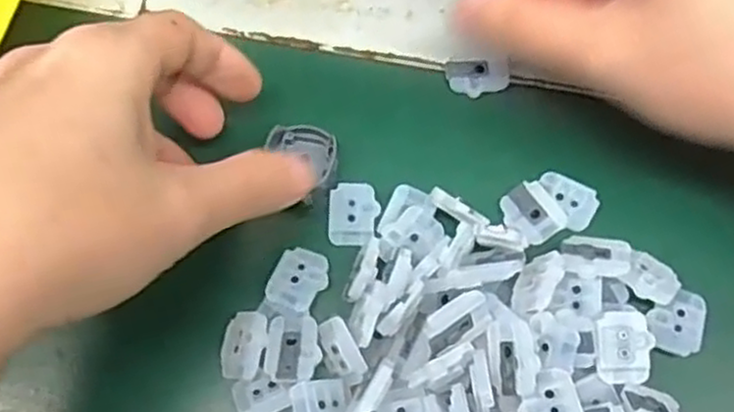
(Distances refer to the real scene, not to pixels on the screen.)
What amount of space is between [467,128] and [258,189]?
0.306 feet

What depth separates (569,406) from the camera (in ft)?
0.695

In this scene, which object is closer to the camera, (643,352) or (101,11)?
(643,352)

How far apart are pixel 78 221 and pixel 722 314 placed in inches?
7.76

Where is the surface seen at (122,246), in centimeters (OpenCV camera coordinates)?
(-5.8, 1.0, 17.7)

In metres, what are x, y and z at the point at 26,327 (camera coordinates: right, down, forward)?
(-0.073, 0.026, 0.160)

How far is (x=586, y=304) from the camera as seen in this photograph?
236 millimetres

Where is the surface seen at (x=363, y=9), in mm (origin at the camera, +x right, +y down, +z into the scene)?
(-1, -77, 292)

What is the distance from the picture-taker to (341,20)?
11.43 inches

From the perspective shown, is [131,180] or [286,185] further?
[286,185]

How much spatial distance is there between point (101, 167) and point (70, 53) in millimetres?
34

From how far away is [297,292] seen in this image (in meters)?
0.246

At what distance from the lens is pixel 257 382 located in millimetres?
234

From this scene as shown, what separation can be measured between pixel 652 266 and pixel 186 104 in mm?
163

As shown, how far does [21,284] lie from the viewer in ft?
0.519

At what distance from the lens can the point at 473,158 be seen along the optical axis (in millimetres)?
273

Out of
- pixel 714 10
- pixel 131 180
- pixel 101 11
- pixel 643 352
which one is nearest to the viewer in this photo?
pixel 131 180

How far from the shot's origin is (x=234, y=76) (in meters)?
0.252

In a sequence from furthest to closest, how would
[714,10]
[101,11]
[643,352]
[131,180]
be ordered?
[101,11] > [643,352] > [714,10] > [131,180]

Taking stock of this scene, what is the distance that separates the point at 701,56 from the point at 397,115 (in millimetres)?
108

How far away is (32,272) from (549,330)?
0.145m

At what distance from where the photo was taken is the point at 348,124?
0.277 metres

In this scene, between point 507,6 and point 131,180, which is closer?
point 131,180
